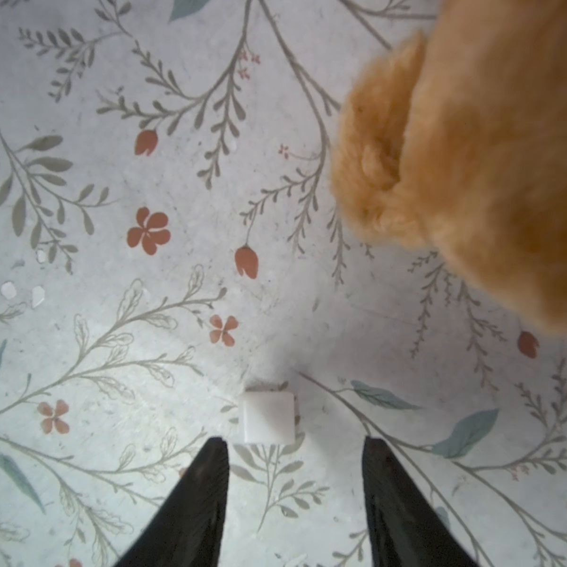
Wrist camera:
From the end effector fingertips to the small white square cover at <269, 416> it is 30 mm.
